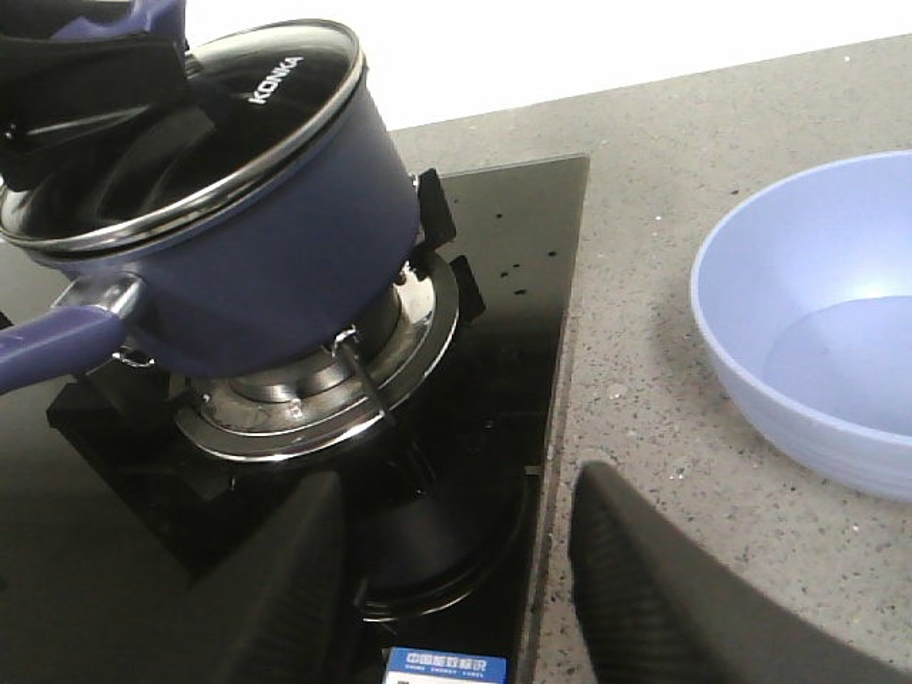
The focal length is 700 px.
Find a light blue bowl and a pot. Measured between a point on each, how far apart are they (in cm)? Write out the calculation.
Light blue bowl: pixel (802, 274), depth ≈ 31.4 cm
Pot: pixel (223, 200), depth ≈ 25.7 cm
Difference in the image plane ≈ 24.1 cm
Depth difference = 31.4 − 25.7 = 5.7 cm
Total distance = √(difference in the image plane² + depth difference²) = √(24.1² + 5.7²) = 24.8 cm
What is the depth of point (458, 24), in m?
0.548
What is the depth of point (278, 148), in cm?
26.3
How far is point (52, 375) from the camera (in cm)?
23.8
